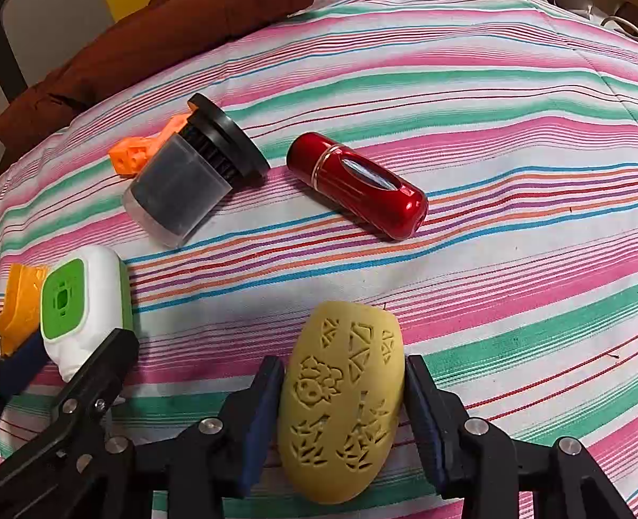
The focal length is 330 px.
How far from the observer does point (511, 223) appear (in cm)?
13.6

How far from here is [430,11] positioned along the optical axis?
0.234m

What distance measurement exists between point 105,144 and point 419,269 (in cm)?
26.6

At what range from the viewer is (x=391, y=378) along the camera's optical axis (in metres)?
0.099

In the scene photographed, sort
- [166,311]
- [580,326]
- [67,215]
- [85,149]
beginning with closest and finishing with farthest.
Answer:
1. [580,326]
2. [166,311]
3. [67,215]
4. [85,149]

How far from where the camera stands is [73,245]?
0.183 metres

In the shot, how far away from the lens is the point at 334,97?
193 millimetres

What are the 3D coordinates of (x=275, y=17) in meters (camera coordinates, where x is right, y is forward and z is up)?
(-0.045, 0.240, 0.224)

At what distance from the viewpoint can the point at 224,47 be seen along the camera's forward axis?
0.248 m

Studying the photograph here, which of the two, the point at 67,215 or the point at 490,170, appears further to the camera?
the point at 67,215

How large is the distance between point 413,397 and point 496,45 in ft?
0.894

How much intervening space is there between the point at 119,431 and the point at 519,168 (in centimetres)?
24.9

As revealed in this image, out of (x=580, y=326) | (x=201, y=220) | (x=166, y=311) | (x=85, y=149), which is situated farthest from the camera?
(x=85, y=149)

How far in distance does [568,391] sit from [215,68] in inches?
12.71

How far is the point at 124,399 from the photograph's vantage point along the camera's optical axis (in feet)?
0.422

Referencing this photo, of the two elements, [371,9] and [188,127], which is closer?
[188,127]

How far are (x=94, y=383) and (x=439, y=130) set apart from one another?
0.677 ft

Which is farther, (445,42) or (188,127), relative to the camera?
(445,42)

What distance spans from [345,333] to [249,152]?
89 millimetres

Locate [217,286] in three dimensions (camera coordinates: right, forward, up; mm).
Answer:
(-48, 150, -12)

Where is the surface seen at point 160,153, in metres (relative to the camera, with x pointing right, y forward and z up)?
(-0.076, 0.138, 0.051)

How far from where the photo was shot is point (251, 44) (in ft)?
0.794

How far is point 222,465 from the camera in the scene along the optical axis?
0.209 feet
